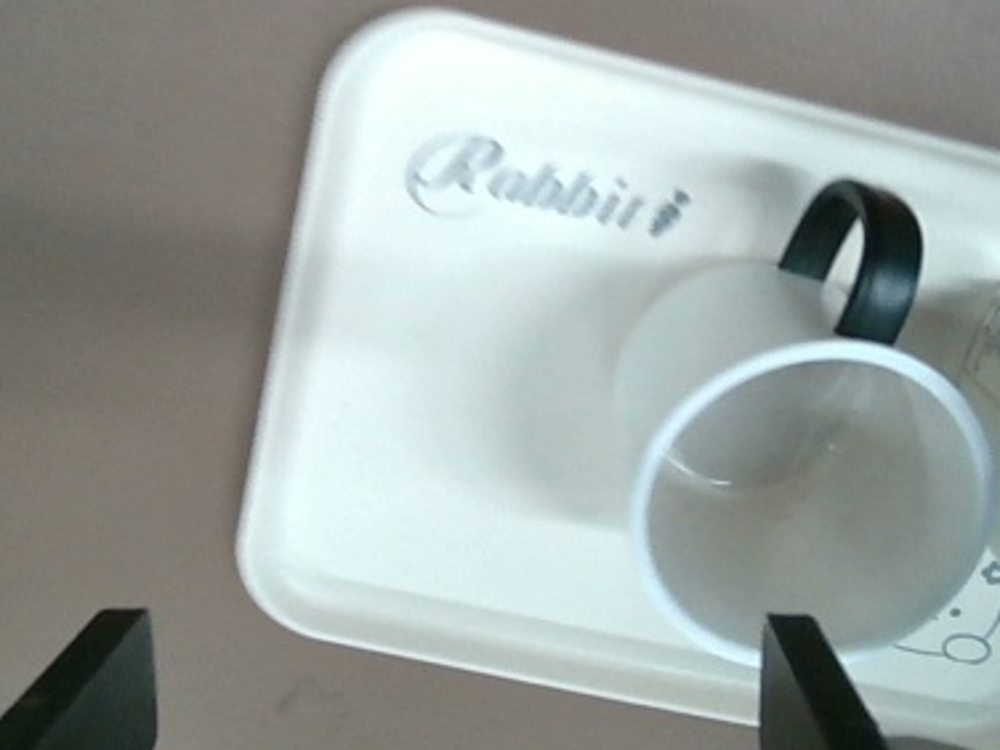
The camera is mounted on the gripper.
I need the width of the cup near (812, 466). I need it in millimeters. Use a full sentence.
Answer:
To grasp the cup near (812, 466), the gripper must open about 84 millimeters.
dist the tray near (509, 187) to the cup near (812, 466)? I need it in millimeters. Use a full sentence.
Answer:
The distance separating the tray near (509, 187) and the cup near (812, 466) is roughly 140 millimeters.
